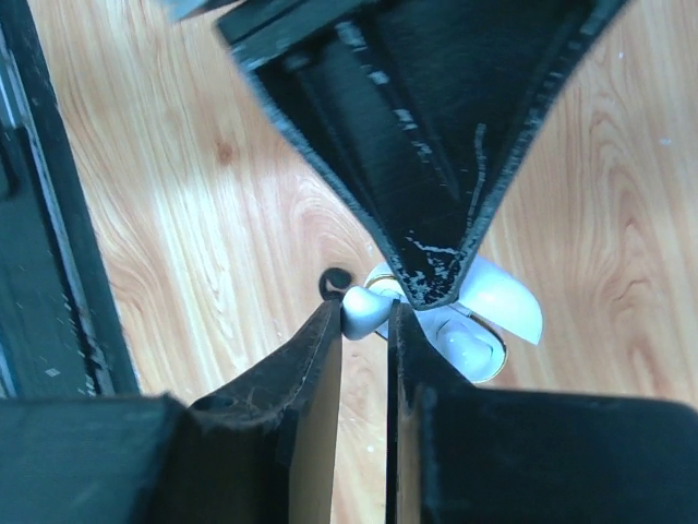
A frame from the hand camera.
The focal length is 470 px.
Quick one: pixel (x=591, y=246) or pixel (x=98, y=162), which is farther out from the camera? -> pixel (x=98, y=162)
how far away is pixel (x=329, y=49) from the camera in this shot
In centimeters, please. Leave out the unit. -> 9.5
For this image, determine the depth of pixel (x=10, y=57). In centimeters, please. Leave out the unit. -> 36.9
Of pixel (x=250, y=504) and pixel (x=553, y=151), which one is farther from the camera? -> pixel (x=553, y=151)
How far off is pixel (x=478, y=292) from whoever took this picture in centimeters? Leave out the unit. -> 12.9
